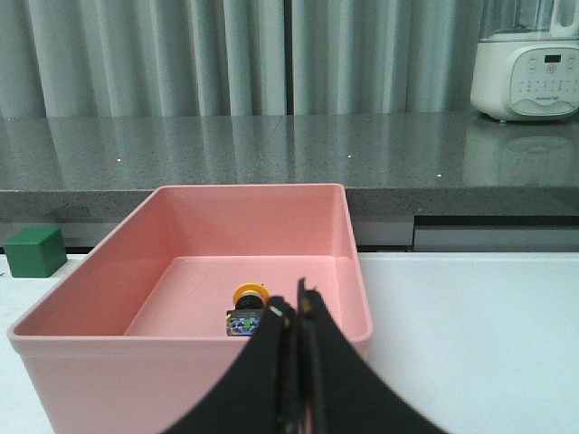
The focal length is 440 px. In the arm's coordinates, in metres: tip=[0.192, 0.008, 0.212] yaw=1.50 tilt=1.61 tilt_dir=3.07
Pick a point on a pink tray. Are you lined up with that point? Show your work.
Pink tray: pixel (125, 344)
Spot straight below the gripper: below the picture
Gap right in the picture ≈ -0.112 m
Gap up in the picture ≈ 0.141 m
Picture right, in the arm's axes = (cos(yaw), sin(yaw)) = (cos(1.50), sin(1.50)) = (0.071, 0.997)
Picture up, in the arm's axes = (-sin(yaw), cos(yaw)) = (-0.997, 0.071)
Move = gap right × picture right + gap up × picture up = -0.112 × (0.071, 0.997) + 0.141 × (-0.997, 0.071) = (-0.149, -0.102) m
Goal = tip + move = (0.192, 0.008) + (-0.149, -0.102) = (0.043, -0.094) m
Distance to move = √((-0.149)² + (-0.102)²) = 0.181 m
Lined up (within 0.02 m)? 0.181 ≥ 0.02, so no
